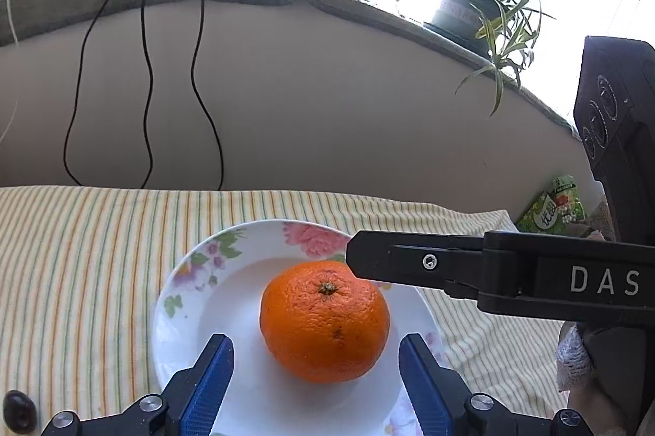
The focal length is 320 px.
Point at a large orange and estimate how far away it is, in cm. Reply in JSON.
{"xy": [324, 322], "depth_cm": 15.9}
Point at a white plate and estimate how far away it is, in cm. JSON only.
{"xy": [283, 431], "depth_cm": 15.4}
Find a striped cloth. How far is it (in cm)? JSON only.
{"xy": [42, 303], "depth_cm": 15.8}
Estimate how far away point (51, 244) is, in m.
0.186
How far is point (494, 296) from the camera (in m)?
0.061
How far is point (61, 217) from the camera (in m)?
0.202
